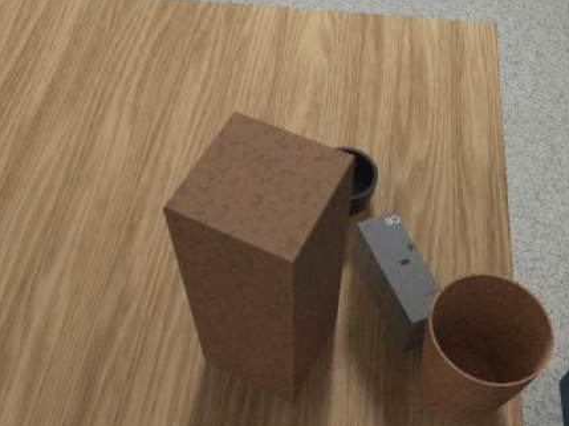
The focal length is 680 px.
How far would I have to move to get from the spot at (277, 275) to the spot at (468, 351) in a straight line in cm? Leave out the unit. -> 21
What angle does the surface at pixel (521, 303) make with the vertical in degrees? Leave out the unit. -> 3
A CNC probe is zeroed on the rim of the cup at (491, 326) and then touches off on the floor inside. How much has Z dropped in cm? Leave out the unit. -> 9
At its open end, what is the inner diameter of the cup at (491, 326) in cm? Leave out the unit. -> 7
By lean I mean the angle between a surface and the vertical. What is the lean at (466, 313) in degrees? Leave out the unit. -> 6
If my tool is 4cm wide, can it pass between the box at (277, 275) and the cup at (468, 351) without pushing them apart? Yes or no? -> Yes.
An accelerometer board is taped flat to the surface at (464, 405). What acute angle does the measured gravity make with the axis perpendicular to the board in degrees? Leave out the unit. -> 84
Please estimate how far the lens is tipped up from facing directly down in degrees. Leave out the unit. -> 34
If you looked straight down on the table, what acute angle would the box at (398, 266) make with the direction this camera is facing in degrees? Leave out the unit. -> 21
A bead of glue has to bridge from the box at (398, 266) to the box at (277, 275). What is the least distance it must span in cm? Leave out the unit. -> 3
